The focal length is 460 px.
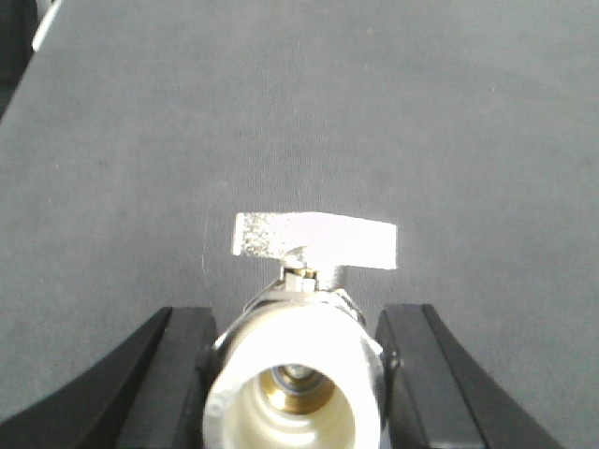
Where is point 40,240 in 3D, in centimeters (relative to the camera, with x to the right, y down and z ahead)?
(-22.1, 3.3, 41.7)

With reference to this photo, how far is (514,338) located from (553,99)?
0.312m

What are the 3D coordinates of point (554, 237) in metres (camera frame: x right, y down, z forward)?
(0.239, 0.030, 0.419)

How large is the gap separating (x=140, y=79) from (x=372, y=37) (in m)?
0.301

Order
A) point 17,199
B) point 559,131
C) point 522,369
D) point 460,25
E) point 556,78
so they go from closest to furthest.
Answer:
point 522,369 < point 17,199 < point 559,131 < point 556,78 < point 460,25

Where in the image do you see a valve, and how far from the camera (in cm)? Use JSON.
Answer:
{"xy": [294, 401], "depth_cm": 10.8}

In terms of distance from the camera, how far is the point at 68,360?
13.89 inches

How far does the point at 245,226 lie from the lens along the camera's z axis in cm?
12.3

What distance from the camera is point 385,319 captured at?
4.10 inches

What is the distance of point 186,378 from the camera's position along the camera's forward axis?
0.088 meters

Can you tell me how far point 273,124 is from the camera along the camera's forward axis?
1.684 ft

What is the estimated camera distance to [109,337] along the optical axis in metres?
0.364

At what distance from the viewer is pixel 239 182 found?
1.509ft

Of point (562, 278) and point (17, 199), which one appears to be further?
point (17, 199)

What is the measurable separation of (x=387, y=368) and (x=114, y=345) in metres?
0.315

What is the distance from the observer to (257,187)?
1.501ft

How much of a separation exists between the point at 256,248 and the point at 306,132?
39.9 centimetres

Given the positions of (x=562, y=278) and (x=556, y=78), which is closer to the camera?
(x=562, y=278)
